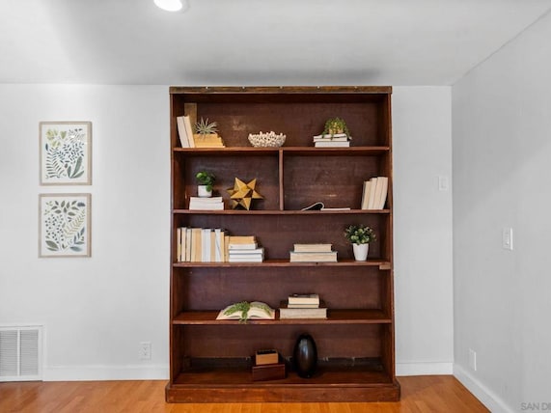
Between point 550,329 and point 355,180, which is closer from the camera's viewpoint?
point 550,329

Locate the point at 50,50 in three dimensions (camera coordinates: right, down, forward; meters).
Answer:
(-1.45, -1.01, 2.70)

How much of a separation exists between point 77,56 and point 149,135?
30.4 inches

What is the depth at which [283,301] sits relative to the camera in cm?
323

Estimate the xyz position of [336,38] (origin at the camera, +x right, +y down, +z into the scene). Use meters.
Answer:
(0.37, -1.01, 2.46)

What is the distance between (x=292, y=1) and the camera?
2.04 metres

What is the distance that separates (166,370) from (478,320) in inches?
93.7

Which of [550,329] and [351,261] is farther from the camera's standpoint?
[351,261]

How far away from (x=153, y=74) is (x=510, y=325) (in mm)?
2970

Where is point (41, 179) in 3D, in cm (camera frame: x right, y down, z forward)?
(-187, -21, 333)

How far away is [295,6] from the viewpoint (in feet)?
6.84

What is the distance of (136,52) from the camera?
270 cm

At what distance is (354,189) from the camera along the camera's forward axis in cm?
327

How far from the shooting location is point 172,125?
9.80 ft

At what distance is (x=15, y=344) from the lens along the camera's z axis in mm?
3287

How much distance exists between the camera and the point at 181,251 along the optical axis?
3022mm

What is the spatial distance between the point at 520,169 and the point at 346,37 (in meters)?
1.28

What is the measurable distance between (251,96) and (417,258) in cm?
184

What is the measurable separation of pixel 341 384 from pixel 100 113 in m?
2.78

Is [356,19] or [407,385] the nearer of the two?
[356,19]

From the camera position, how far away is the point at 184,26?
2319 mm
